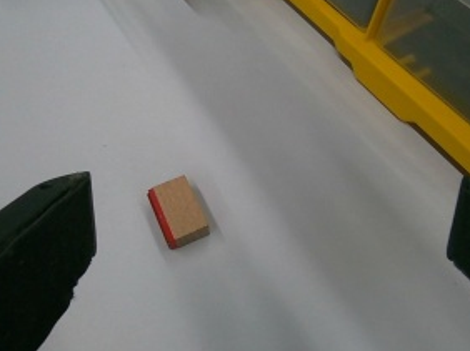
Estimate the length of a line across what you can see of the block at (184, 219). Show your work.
True size ≈ 3.6 cm
Opposite edges: (168, 182), (193, 240)
Size in pixels = √((193 − 168)² + (240 − 182)²) = 63 px
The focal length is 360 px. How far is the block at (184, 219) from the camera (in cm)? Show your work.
Distance = focal length × true size / size in pixels = 360 × 3.6 / 63 = 20.6 cm
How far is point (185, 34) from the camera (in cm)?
30.1
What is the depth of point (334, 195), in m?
0.23
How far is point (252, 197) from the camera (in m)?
0.23
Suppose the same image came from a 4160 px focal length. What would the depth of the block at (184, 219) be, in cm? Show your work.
Distance = focal length × true size / size in pixels = 4160 × 3.6 / 63 = 237.7 cm
